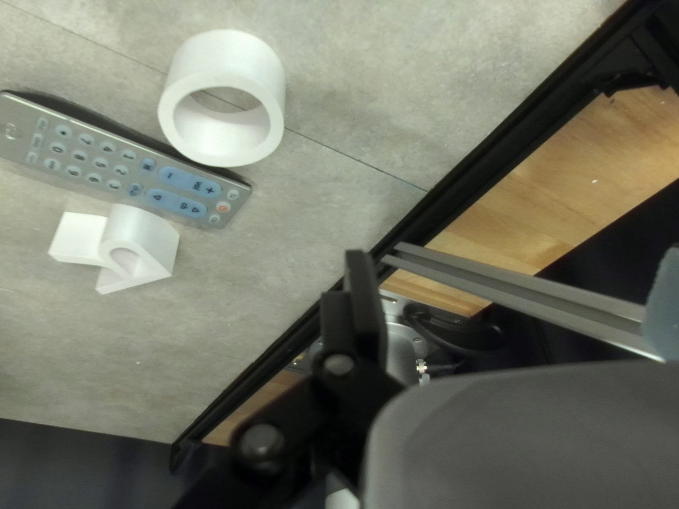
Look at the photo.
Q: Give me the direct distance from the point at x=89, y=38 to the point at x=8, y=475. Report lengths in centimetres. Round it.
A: 74 centimetres
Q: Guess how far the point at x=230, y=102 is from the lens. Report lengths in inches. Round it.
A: 12 inches
